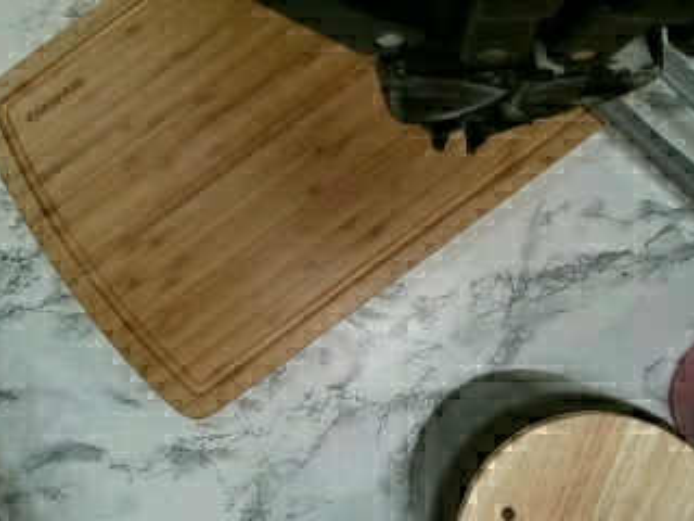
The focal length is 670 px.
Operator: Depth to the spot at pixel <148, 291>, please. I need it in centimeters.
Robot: around 48.3 cm
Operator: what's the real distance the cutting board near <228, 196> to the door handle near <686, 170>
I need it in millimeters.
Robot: around 317 mm
